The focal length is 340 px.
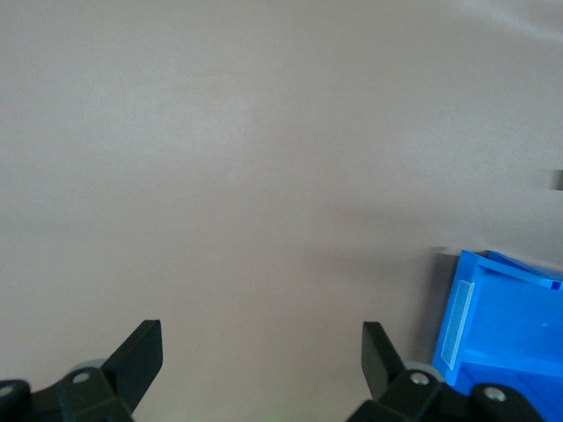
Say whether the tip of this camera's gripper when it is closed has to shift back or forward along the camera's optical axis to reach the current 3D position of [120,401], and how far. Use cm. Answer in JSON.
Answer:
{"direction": "back", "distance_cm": 7.4}

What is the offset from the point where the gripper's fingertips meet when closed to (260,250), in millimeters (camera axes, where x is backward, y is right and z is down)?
(-424, -30, -1)

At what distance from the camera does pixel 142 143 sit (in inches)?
22.17

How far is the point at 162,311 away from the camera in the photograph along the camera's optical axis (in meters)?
0.606

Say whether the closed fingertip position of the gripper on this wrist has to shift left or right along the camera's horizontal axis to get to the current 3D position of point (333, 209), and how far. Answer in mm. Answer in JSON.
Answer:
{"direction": "right", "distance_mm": 94}

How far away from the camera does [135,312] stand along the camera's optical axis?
0.608 metres

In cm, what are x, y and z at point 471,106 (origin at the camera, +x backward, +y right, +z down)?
(-55.4, 30.7, -17.7)

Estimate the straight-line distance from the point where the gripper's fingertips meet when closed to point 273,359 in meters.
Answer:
0.494

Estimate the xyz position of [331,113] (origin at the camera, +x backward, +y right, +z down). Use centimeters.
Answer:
(-55.5, 7.7, -16.5)

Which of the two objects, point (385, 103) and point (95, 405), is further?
point (385, 103)

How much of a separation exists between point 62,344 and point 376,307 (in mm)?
573

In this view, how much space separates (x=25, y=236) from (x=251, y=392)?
487 millimetres

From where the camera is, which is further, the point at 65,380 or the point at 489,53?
the point at 489,53

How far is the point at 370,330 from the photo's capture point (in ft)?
0.464

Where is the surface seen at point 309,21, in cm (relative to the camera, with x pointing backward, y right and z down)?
(-53.5, 3.9, -30.5)

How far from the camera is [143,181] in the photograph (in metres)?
0.572

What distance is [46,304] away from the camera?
0.607 m

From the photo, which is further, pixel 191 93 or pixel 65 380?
pixel 191 93

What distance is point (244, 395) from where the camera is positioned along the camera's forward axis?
627mm

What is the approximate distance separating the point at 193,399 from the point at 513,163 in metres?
0.703

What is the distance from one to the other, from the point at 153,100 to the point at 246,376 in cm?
50.9

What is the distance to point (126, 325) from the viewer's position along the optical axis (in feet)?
2.006

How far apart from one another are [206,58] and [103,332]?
20.17 inches

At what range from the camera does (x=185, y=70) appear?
54.5cm

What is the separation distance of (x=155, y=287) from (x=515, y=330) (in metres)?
0.635
